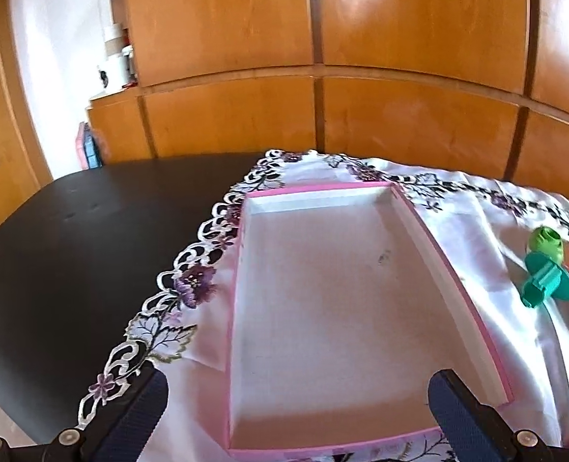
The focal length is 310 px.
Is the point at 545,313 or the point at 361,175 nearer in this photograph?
the point at 545,313

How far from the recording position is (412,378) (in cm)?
19.3

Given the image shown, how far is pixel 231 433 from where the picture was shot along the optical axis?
0.171 meters

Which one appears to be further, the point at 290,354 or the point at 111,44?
the point at 111,44

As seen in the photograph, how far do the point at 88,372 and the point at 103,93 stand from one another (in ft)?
2.477

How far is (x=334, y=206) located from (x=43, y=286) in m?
0.411

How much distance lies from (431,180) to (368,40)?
258 millimetres

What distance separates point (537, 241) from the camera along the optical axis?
28.0 centimetres

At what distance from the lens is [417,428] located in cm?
16.1

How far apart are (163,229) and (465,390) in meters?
0.392

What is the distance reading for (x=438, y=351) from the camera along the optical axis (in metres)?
0.208

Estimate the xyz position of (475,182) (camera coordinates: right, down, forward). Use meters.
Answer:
(0.311, -0.091, 0.445)

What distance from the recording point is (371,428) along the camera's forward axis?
16.7 cm

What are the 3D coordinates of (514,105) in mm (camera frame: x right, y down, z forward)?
(404, -247, 419)

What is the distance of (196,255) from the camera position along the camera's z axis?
0.343 meters

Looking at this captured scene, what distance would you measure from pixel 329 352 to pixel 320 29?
49.5 cm

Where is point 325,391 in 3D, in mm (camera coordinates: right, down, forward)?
(28, 110, 195)

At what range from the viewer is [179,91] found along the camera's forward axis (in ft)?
1.877

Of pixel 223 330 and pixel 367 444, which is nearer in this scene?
pixel 367 444

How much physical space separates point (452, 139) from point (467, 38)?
197 mm

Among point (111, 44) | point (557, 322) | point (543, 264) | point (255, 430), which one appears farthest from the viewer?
point (111, 44)

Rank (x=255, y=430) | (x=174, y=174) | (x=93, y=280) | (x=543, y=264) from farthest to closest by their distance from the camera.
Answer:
1. (x=174, y=174)
2. (x=93, y=280)
3. (x=543, y=264)
4. (x=255, y=430)

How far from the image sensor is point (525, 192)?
16.77 inches
